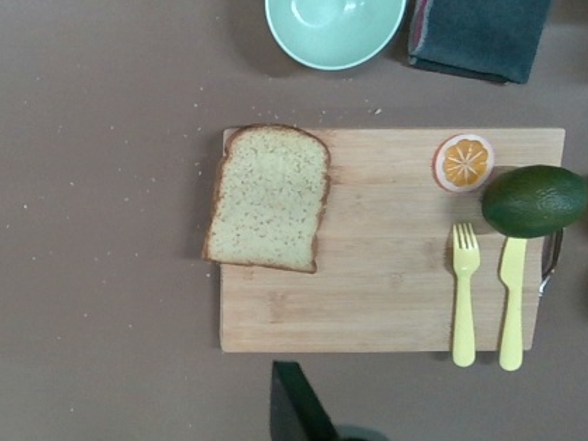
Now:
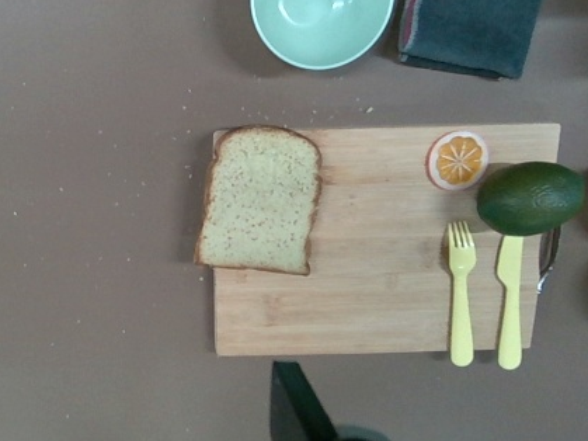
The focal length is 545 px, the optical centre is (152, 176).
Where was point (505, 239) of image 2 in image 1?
[509, 241]
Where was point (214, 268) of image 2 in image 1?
[221, 265]
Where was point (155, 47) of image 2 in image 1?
[168, 44]
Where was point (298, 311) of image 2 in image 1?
[303, 308]
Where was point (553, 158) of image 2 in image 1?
[557, 162]
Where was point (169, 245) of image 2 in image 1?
[177, 241]
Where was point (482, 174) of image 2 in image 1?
[487, 177]
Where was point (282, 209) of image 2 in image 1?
[291, 208]
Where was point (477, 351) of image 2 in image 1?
[479, 352]
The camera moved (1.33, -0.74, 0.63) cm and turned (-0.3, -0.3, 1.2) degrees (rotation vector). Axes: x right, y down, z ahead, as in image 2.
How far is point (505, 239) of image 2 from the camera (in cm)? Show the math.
In image 1: (509, 241)
Lens distortion: small
Corrected for the turn = (509, 241) rotated by (0.3, 0.3, -1.2) degrees = (514, 231)
Disparity in x = 514 - 505 = 9 px, too small to triangulate
Depth: about 53.2 cm
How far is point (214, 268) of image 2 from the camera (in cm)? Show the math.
In image 1: (221, 265)
Lens distortion: small
Corrected for the turn = (221, 265) rotated by (0.3, 0.3, -1.2) degrees = (226, 261)
Disparity in x = 226 - 214 = 12 px
Pixels from centre = 226 - 152 = 74 px
Depth = (focal length * move right - pixels from centre * move ahead) / disparity = (545 * 1.33 - 74 * 0.63) / 12 = (724.85 - 46.62) / 12 = 678.23 / 12 = 56.5 cm
